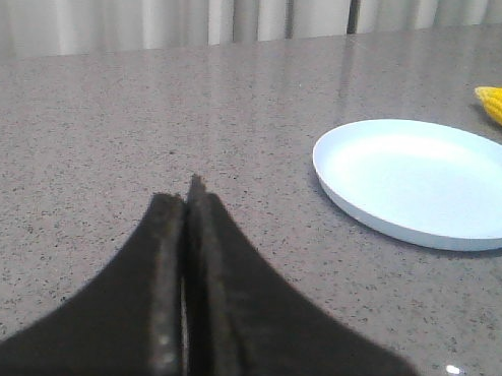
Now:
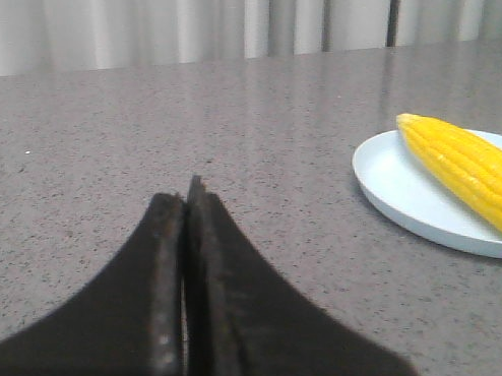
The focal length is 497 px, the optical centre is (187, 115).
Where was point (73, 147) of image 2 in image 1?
[35, 139]
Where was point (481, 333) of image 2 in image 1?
[422, 321]
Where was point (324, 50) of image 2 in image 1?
[287, 37]
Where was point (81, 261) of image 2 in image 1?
[42, 258]
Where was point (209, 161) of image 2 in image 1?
[172, 152]
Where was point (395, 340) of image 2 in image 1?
hidden
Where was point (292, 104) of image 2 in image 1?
[254, 93]
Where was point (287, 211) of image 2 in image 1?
[245, 203]
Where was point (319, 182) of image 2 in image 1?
[277, 173]
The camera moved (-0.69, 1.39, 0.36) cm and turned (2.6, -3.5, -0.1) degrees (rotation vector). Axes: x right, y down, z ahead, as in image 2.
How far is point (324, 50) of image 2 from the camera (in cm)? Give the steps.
In image 1: (287, 37)
Lens distortion: small
Corrected for the turn = (287, 37) rotated by (-2.6, 3.5, 0.1) degrees = (318, 59)
Shift in y = 59 - 50 = 9 px, too small to triangulate
Depth: about 86.0 cm
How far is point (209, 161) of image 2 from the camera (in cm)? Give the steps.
In image 1: (172, 152)
Lens distortion: small
Corrected for the turn = (172, 152) rotated by (-2.6, 3.5, 0.1) degrees = (202, 175)
Shift in y = 175 - 161 = 14 px
Pixels from centre = 175 - 115 = 60 px
Depth = (focal length * move down - pixels from centre * move ahead) / shift = (497 * 1.39 - 60 * 0.36) / 14 = (690.83 - 21.6) / 14 = 669.23 / 14 = 47.8 cm
